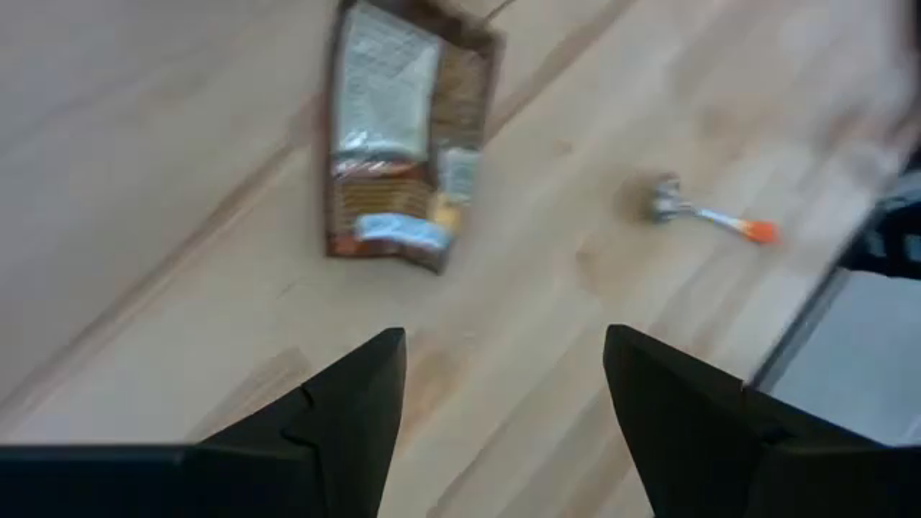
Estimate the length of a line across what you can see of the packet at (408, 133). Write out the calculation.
True span ≈ 7.0 cm
Endpoints: (325, 117), (480, 148)
Apparent span = √((480 - 325)² + (148 - 117)²) = 158 px
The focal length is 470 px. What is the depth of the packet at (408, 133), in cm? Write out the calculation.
Depth = focal length · true span / apparent span = 470 · 7.0 / 158 = 20.8 cm
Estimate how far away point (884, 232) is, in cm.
58.6
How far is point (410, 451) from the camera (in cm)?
24.6
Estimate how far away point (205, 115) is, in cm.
17.4
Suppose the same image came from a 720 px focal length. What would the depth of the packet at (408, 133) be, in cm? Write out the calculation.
Depth = focal length · true span / apparent span = 720 · 7.0 / 158 = 31.9 cm
